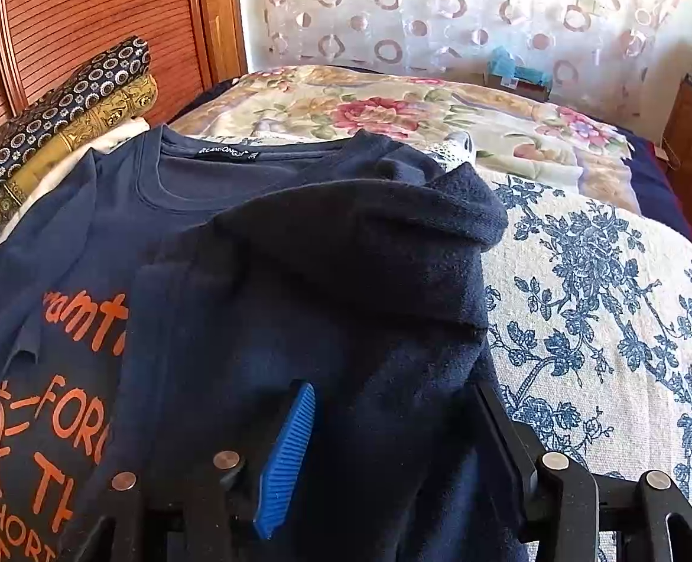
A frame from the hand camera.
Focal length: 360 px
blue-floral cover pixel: x=619, y=310
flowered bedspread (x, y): x=394, y=109
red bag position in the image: no red bag in view
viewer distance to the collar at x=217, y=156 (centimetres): 27.5
